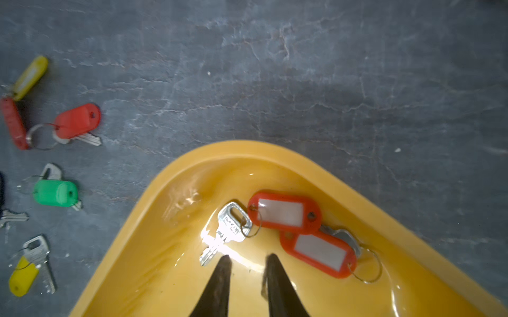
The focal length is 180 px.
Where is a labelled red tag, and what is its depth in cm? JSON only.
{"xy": [323, 251], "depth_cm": 11.3}
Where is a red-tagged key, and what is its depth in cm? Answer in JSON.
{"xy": [290, 214], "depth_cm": 11.5}
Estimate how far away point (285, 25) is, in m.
0.124
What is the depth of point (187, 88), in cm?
14.0
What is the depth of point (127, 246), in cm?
7.7
